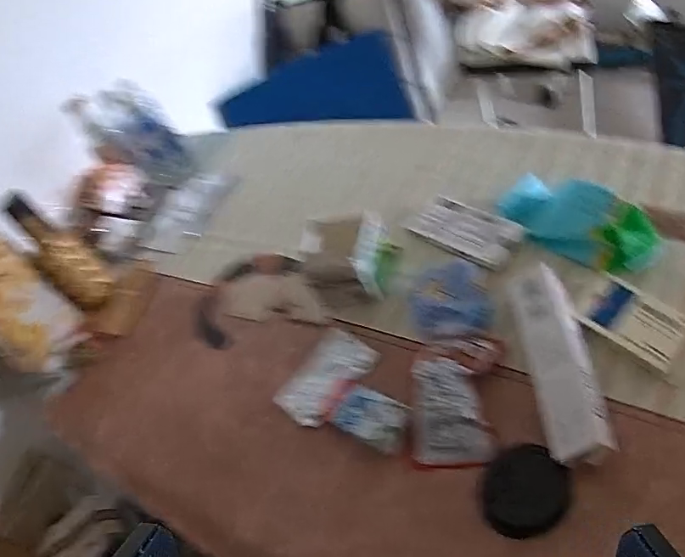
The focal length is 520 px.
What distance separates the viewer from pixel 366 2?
46.96 inches

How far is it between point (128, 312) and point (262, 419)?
0.376 meters

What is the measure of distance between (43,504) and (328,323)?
83.3cm

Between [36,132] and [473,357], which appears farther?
[36,132]

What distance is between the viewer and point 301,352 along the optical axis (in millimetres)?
650

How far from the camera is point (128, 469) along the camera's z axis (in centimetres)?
64.8

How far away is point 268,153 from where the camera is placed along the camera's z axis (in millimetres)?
999

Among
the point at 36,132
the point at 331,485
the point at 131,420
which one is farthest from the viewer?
the point at 36,132

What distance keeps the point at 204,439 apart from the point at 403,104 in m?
0.982

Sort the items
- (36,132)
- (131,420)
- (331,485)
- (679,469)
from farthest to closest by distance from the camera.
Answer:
(36,132), (131,420), (331,485), (679,469)

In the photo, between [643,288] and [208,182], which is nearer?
[643,288]

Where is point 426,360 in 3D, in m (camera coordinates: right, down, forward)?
(0.093, 0.090, 0.570)

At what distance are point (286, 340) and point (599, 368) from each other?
1.260ft

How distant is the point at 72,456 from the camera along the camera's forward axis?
1053mm

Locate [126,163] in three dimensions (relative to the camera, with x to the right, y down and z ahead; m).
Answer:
(-0.473, -0.267, 1.071)

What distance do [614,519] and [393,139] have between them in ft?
2.234

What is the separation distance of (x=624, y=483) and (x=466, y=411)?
0.581ft

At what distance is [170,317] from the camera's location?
2.631 ft

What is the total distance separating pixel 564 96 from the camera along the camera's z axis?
6.294ft

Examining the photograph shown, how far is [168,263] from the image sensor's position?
89.7cm

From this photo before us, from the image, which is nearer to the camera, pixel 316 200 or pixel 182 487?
pixel 182 487

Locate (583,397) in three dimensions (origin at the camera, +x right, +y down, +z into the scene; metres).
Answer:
(0.230, 0.108, 0.453)

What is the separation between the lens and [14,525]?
0.896 meters
